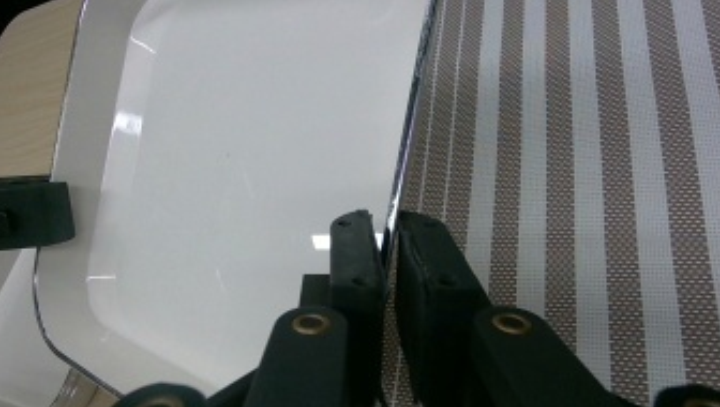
Which is farther away in this picture, the spot at pixel (463, 157) or the tray seen at (243, 155)?
The spot at pixel (463, 157) sits farther back.
Which is farther away in this picture, the spot at pixel (277, 133) or the spot at pixel (26, 69)?
The spot at pixel (26, 69) sits farther back.
Which is farther away in this picture, the spot at pixel (470, 16) or the spot at pixel (211, 54)?
The spot at pixel (470, 16) sits farther back.
